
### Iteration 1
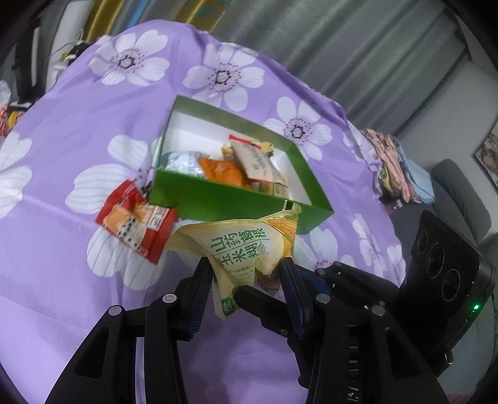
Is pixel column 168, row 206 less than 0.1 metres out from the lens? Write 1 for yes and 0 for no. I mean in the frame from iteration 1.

0


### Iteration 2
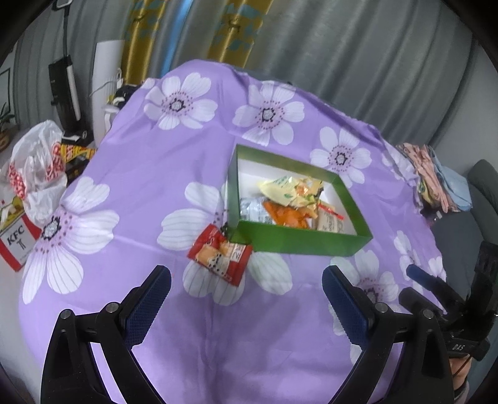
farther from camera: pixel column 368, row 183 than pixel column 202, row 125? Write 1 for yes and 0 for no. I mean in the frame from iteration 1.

1

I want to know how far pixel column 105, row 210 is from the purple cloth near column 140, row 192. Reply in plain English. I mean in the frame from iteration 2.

I'd say 0.068 metres.

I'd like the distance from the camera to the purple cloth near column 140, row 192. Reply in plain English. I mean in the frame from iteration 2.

0.286 metres, roughly.

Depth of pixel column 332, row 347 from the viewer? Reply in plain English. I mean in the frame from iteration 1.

0.048 metres.

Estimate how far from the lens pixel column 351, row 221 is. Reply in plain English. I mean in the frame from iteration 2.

The depth is 0.373 metres.

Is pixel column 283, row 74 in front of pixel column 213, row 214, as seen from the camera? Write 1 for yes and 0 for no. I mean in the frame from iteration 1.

0

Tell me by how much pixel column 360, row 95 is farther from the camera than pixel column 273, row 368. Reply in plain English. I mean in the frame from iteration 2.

Around 0.628 metres, I think.

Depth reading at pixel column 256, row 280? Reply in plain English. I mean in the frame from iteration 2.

Its depth is about 0.263 metres.

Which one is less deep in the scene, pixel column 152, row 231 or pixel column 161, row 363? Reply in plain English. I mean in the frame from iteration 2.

That would be pixel column 161, row 363.

